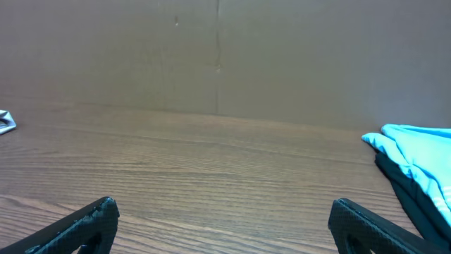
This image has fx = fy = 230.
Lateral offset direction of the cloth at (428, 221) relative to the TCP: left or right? Right.
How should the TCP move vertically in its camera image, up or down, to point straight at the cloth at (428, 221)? Down.
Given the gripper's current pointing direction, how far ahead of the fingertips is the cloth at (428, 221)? 16.7 centimetres.
